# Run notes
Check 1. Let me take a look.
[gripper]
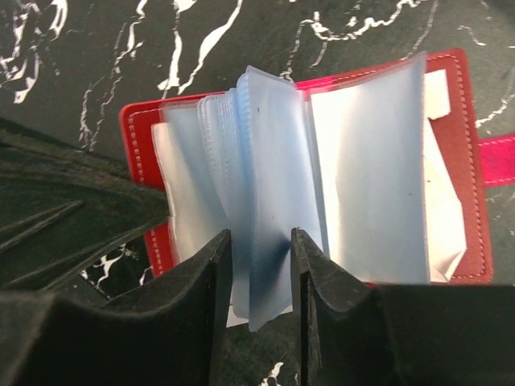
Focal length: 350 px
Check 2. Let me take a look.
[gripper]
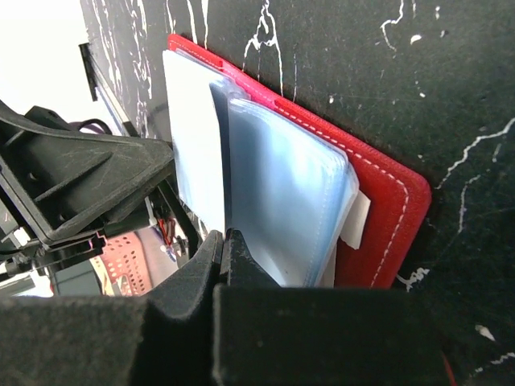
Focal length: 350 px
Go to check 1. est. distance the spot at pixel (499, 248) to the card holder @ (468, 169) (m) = 0.046
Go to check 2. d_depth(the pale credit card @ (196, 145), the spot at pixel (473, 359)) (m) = 0.084
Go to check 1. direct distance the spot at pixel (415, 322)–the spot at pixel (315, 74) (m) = 0.156
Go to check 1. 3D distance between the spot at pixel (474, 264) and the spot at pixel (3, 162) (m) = 0.170
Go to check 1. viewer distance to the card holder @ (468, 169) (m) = 0.133
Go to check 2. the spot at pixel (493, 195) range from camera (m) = 0.069
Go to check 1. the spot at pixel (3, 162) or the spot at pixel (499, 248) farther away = spot at pixel (499, 248)
